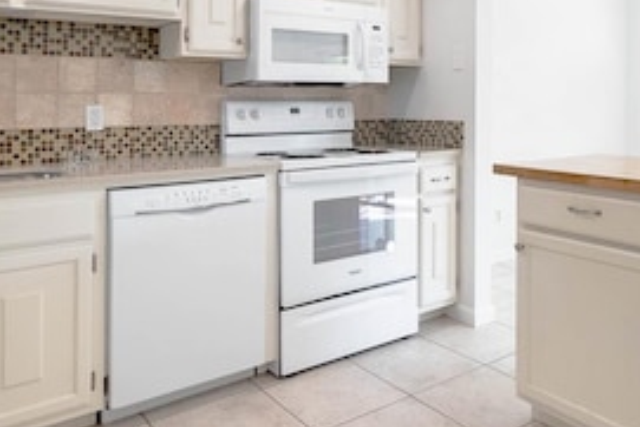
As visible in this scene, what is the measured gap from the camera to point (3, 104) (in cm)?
270

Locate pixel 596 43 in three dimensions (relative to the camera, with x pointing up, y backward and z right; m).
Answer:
(1.35, -4.69, 2.21)

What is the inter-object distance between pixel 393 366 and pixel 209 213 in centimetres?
108

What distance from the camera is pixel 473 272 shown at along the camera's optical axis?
3.36 meters

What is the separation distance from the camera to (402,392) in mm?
2708

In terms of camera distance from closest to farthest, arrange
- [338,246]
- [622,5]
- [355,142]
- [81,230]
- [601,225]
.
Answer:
[601,225] → [81,230] → [338,246] → [355,142] → [622,5]

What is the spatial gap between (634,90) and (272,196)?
365cm

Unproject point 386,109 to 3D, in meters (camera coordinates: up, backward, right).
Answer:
(0.64, -3.76, 0.41)

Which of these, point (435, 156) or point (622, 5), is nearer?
point (435, 156)

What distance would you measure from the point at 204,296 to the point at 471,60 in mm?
1734

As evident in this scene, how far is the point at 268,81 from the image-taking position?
9.53 feet

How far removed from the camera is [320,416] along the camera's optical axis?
101 inches

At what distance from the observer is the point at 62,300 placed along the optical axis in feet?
7.83

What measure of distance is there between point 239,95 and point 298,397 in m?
1.45

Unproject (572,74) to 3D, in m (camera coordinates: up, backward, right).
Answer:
(1.07, -4.58, 1.94)

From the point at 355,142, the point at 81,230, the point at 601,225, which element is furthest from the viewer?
the point at 355,142

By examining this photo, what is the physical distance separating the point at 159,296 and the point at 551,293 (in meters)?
1.43

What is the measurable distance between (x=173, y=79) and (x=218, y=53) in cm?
34

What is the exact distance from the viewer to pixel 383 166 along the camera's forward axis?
3.01 m

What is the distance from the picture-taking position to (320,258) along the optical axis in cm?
291

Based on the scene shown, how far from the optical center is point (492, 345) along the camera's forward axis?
10.3 ft

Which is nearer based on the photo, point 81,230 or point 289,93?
point 81,230

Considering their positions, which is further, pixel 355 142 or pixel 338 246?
pixel 355 142
